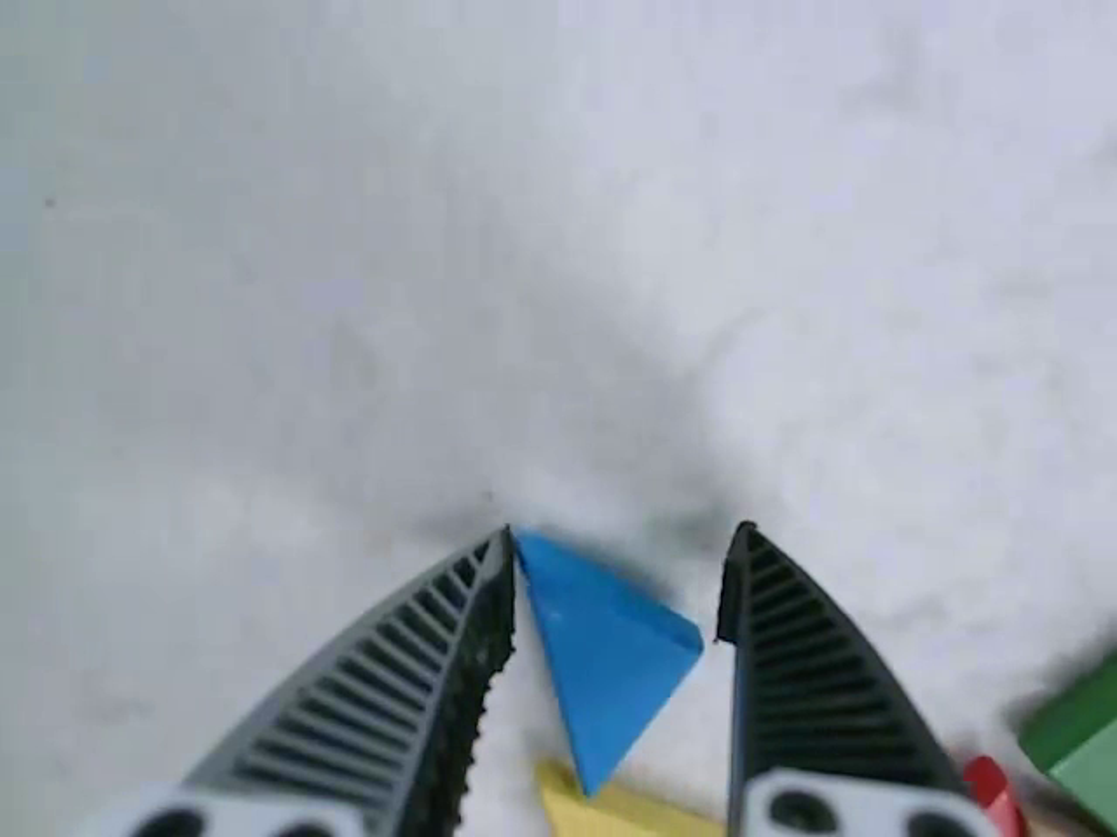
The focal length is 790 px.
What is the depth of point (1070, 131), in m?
0.105
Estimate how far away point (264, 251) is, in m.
0.109
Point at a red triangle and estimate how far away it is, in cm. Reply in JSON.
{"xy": [997, 787], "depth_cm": 13.1}
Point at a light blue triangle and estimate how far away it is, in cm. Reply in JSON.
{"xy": [603, 654], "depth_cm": 11.8}
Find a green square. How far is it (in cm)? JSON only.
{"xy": [1074, 743], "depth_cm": 12.7}
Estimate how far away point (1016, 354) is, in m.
0.115
